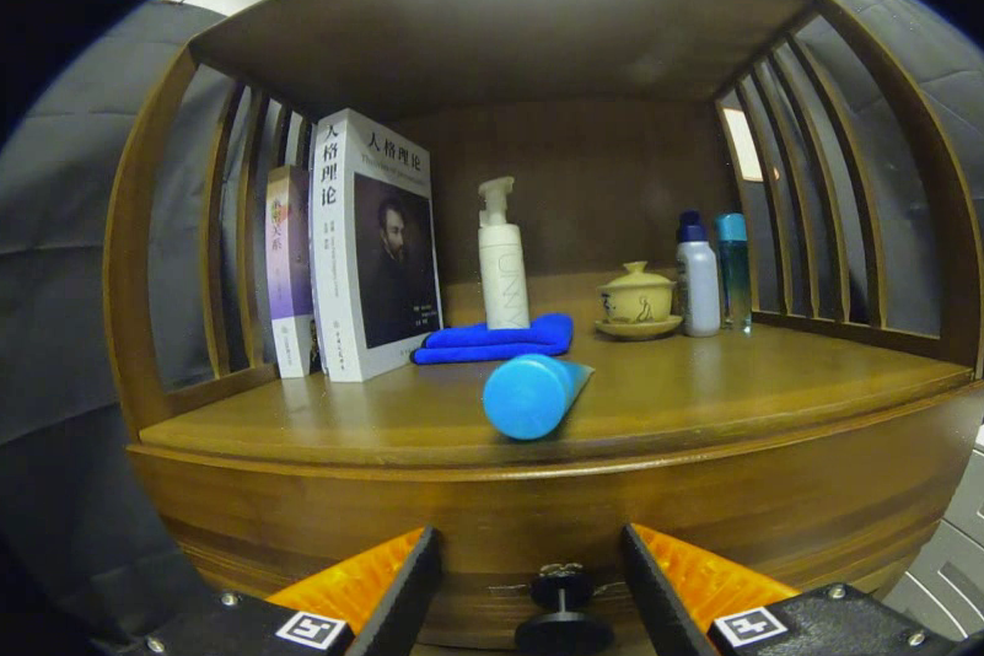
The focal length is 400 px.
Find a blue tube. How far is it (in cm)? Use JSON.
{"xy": [533, 393], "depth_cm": 14.6}
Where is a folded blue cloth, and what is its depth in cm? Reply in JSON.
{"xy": [499, 342], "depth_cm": 34.3}
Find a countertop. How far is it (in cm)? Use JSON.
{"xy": [713, 391], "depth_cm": 19.1}
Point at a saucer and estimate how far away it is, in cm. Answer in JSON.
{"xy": [639, 331], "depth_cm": 36.6}
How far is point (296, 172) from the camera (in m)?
0.305
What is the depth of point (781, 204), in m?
0.338
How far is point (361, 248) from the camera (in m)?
0.292
